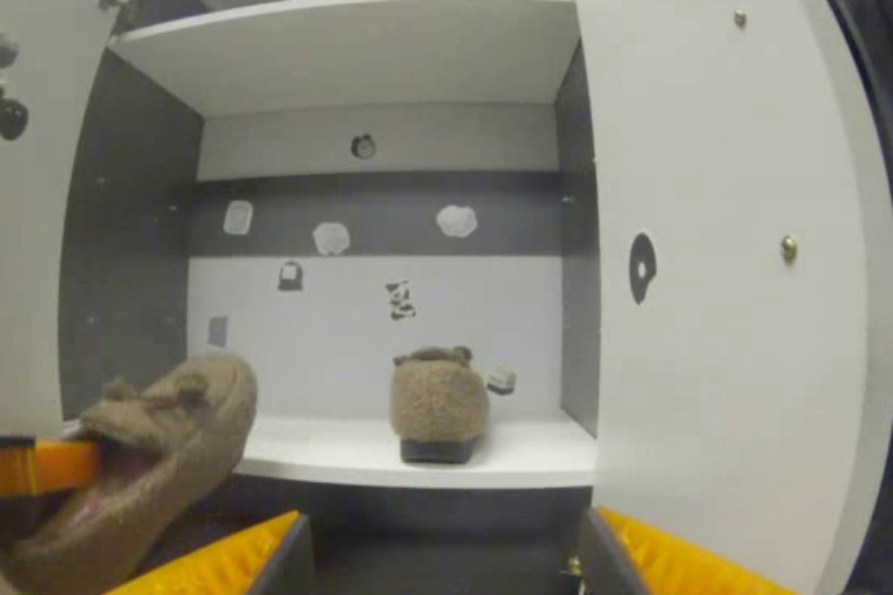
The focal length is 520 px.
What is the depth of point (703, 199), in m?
0.20
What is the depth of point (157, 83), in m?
0.52
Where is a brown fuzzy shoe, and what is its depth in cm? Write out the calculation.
Position in the image: (435, 387)
Opposite edges: (391, 405), (488, 405)
Apparent size = 488 - 391 = 97 px
Physical size ≈ 7.5 cm
Distance from the camera = focal length × physical size / apparent size = 520 × 7.5 / 97 = 40.2 cm
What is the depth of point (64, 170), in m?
0.37
